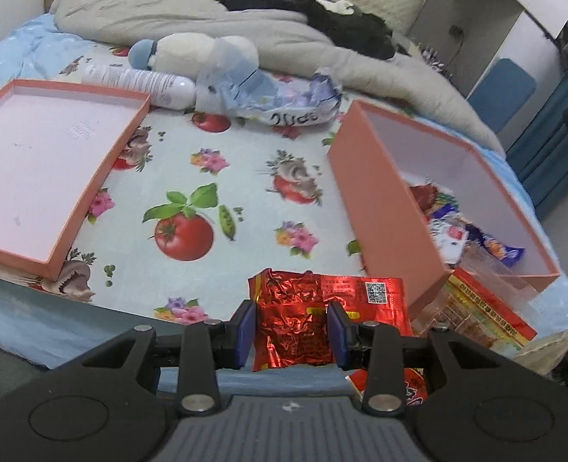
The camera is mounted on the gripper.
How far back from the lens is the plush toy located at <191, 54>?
46.9 cm
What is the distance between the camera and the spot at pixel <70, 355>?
23.9 cm
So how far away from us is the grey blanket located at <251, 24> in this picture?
67.8 cm
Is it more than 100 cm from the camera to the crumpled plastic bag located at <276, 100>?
no
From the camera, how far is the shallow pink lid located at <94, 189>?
32.9 cm
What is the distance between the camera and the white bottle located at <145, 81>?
45.6 cm
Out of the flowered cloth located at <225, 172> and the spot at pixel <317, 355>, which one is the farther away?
the flowered cloth located at <225, 172>
